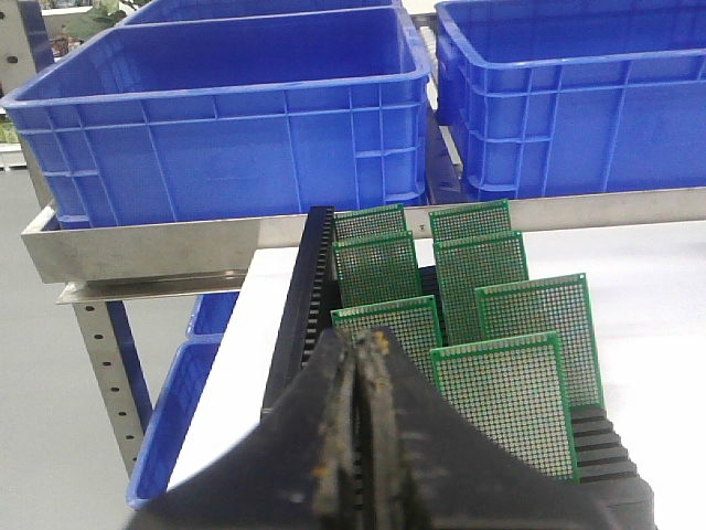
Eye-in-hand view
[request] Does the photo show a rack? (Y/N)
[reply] Y.
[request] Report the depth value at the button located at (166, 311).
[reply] Not visible.
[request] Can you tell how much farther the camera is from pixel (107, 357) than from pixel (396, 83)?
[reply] 30.1cm.
